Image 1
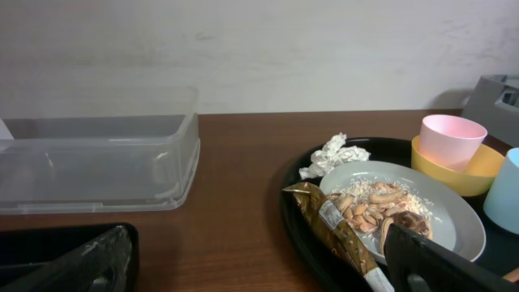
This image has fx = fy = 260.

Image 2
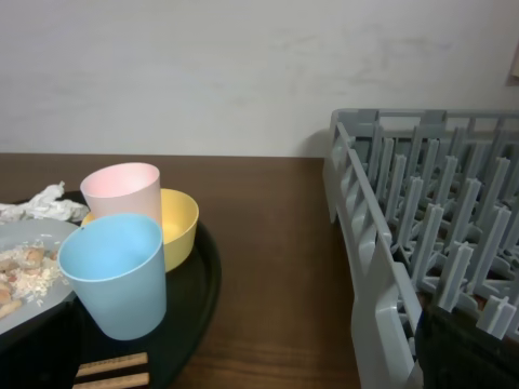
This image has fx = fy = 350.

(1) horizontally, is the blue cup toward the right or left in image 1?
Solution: right
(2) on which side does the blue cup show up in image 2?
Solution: left
